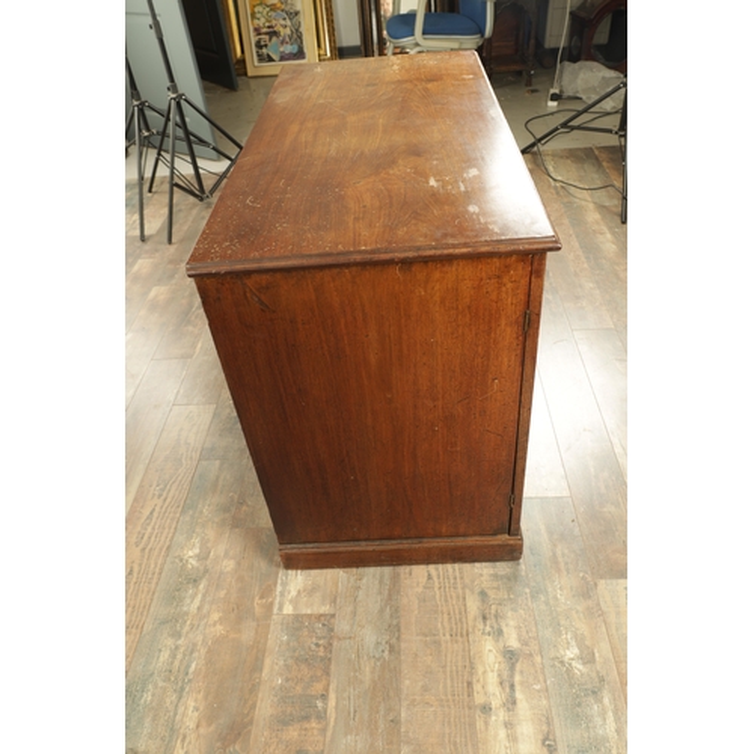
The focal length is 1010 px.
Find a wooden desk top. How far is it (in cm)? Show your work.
Position in the image: (374, 172)
Endpoints: (217, 199), (519, 151)
Span in pixels = √((519 - 217)² + (199 - 151)²) = 306 px
Physical span ≈ 63.6 cm
Distance from the camera = focal length · physical span / span in pixels = 1010 · 63.6 / 306 = 209.9 cm
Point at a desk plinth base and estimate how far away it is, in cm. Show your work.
Position in the image: (401, 552)
Endpoints: (281, 558), (522, 546)
Span in pixels = √((522 - 281)² + (558 - 546)²) = 241 px
Physical span ≈ 56.8 cm
Distance from the camera = focal length · physical span / span in pixels = 1010 · 56.8 / 241 = 238.0 cm
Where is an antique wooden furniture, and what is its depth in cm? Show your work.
Position in the image: (382, 309)
Endpoints: (368, 61), (391, 563)
Span in pixels = √((391 - 368)² + (563 - 61)²) = 503 px
Physical span ≈ 103.4 cm
Distance from the camera = focal length · physical span / span in pixels = 1010 · 103.4 / 503 = 207.6 cm
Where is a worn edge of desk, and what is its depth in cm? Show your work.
Position in the image: (376, 257)
Endpoints: (186, 269), (560, 245)
Span in pixels = √((560 - 186)² + (269 - 245)²) = 375 px
Physical span ≈ 69.2 cm
Distance from the camera = focal length · physical span / span in pixels = 1010 · 69.2 / 375 = 186.4 cm
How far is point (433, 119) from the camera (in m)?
2.32
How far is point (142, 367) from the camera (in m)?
3.10
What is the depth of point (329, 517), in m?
2.32
